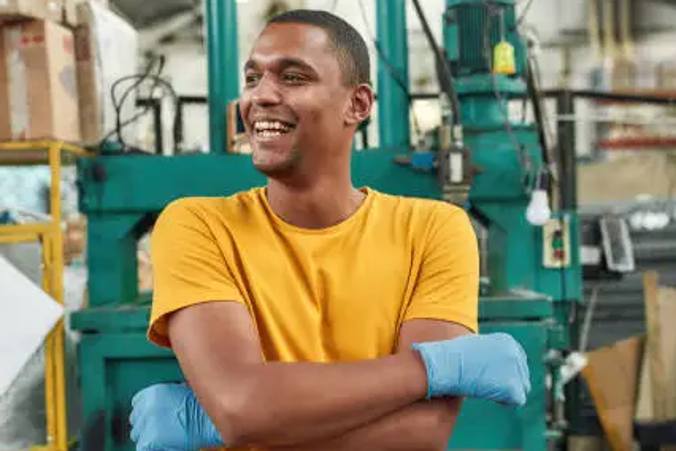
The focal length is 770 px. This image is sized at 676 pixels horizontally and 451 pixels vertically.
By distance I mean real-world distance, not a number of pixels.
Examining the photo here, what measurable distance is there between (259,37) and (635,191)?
6335mm

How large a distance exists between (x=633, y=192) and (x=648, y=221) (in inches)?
67.9

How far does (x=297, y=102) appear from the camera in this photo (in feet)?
4.31

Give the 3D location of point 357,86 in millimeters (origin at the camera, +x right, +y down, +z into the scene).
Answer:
(35, -251, 1413)

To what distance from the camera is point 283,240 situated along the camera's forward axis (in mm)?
1393

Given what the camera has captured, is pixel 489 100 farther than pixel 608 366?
No

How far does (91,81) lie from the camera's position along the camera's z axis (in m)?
2.52

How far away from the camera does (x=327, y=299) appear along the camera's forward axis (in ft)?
4.43

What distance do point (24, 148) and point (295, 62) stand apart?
1320 mm

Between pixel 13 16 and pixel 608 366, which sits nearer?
pixel 13 16

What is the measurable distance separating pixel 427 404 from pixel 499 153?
3.97 ft

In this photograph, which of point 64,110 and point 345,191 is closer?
point 345,191

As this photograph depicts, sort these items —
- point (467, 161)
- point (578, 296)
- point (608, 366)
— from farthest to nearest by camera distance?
point (608, 366)
point (578, 296)
point (467, 161)

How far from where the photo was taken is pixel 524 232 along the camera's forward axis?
2.40 m

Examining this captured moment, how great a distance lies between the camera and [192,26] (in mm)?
11877

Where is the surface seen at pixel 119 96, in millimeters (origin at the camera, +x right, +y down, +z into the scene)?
(-757, -448, 2682)

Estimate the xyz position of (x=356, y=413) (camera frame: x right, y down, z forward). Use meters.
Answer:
(0.03, 0.30, 1.21)

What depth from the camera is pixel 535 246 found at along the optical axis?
253cm

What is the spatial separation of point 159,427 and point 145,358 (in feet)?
3.03

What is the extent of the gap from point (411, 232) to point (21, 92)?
1.47m

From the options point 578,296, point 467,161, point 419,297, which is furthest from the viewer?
point 578,296

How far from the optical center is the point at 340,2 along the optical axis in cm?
1035

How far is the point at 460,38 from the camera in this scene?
257 centimetres
